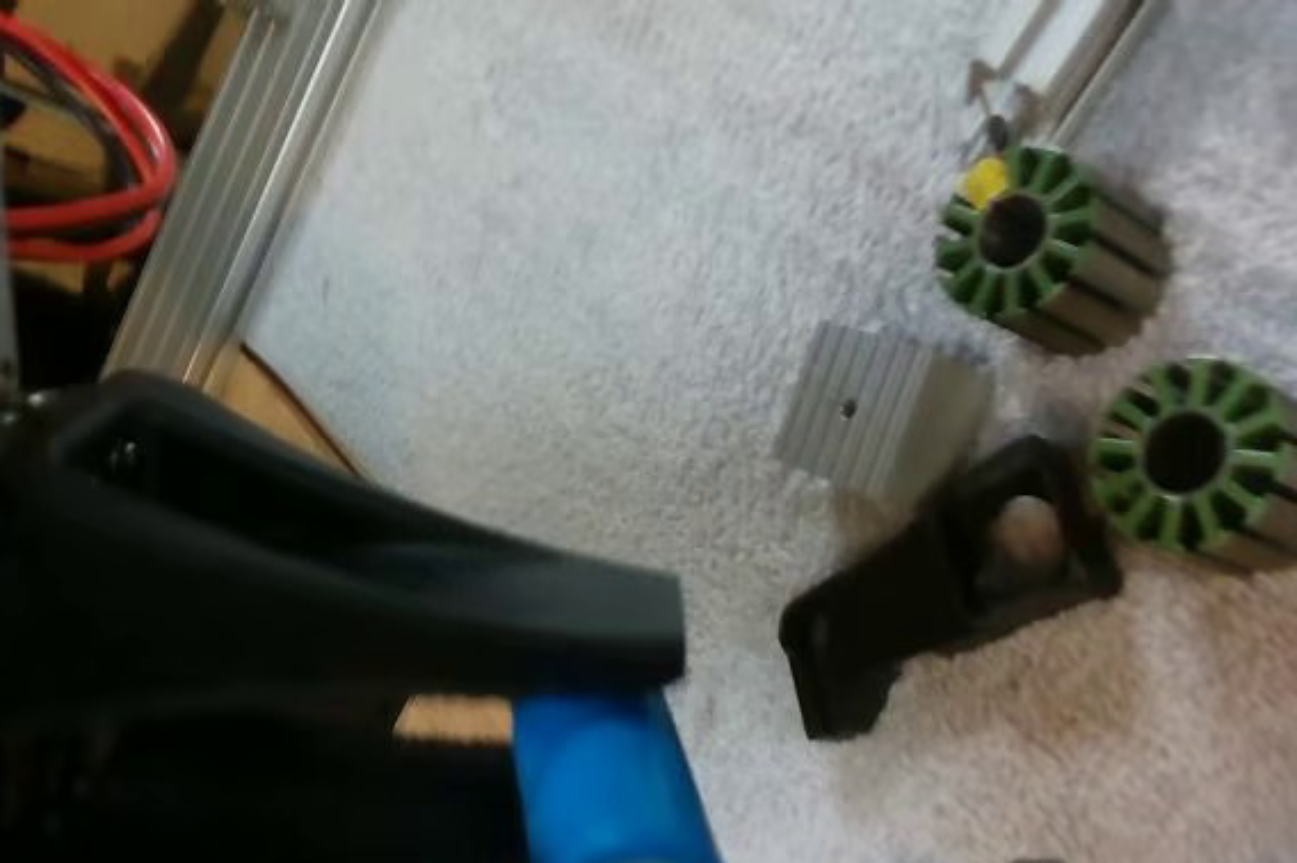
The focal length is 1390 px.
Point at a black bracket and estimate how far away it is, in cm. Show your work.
Location: (939, 592)
Edge pixels: (791, 668), (1083, 507)
Size in pixels = √((1083 - 791)² + (668 - 507)²) = 333 px
Actual size ≈ 9.0 cm
Distance from the camera = focal length × actual size / size in pixels = 1390 × 9.0 / 333 = 37.6 cm
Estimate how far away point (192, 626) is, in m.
0.138
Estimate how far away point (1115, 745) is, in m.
0.328
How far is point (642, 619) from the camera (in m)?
0.155
